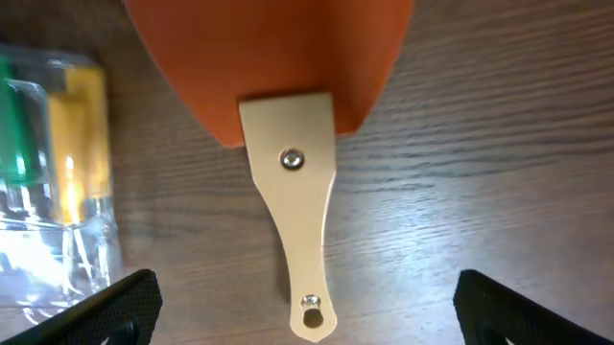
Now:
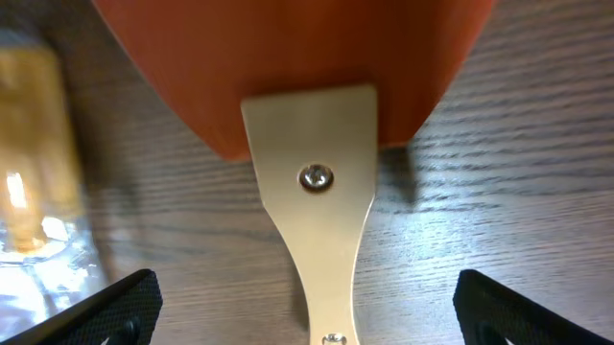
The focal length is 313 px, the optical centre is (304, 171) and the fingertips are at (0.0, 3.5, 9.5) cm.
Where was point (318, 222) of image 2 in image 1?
[294, 194]
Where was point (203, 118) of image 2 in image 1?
[211, 115]
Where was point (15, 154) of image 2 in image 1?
[73, 144]
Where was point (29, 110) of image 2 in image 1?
[85, 109]
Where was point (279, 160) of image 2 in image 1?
[265, 145]
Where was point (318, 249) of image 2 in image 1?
[295, 217]
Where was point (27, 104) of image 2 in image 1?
[84, 106]
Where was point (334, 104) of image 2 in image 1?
[304, 106]
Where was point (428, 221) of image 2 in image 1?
[381, 200]
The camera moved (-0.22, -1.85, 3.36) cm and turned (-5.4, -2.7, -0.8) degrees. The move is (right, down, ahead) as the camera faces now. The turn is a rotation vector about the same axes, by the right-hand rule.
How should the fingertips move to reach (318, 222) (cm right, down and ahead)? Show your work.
In image 1: (294, 194)
Lens distortion: small
With the camera's turn undone = (294, 194) rotated by (5.4, 2.7, 0.8) degrees = (309, 164)
Parallax in y = 164 − 222 = -58 px
Pixels from centre = 164 − 171 = -7 px
Depth = (focal length × move down − pixels from centre × move ahead) ÷ parallax = (313 × (-1.85) − (-7) × 3.36) ÷ (-58) = (-579.05 − (-23.52)) ÷ (-58) = -555.53 ÷ (-58) = 9.6 cm
Right of the camera = (x − centre x) × depth ÷ focal length = (318 − 304) × 9.6 ÷ 313 = 0.4 cm
Down from the camera = (y − centre y) × depth ÷ focal length = (222 − 171) × 9.6 ÷ 313 = 1.6 cm
From the fingertips = (right, down, depth) − fingertips = (0.4, 1.6, 9.6) − (0.0, 3.5, 9.5) = (0.4, -1.9, 0.1) cm
Would closing now pinch that exact spot? maybe
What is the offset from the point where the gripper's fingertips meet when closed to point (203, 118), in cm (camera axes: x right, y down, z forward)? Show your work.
In image 1: (211, 115)
Lens distortion: small
With the camera's turn undone = (211, 115) rotated by (5.4, 2.7, 0.8) degrees = (226, 84)
Parallax in y = 84 − 118 = -34 px
Pixels from centre = 84 − 171 = -87 px
Depth = (focal length × move down − pixels from centre × move ahead) ÷ parallax = (313 × (-1.85) − (-87) × 3.36) ÷ (-34) = (-579.05 − (-292.32)) ÷ (-34) = -286.73 ÷ (-34) = 8.4 cm
Right of the camera = (x − centre x) × depth ÷ focal length = (203 − 304) × 8.4 ÷ 313 = -2.7 cm
Down from the camera = (y − centre y) × depth ÷ focal length = (118 − 171) × 8.4 ÷ 313 = -1.4 cm
From the fingertips = (right, down, depth) − fingertips = (-2.7, -1.4, 8.4) − (0.0, 3.5, 9.5) = (-2.7, -4.9, -1.1) cm
Would closing now pinch that exact spot? no
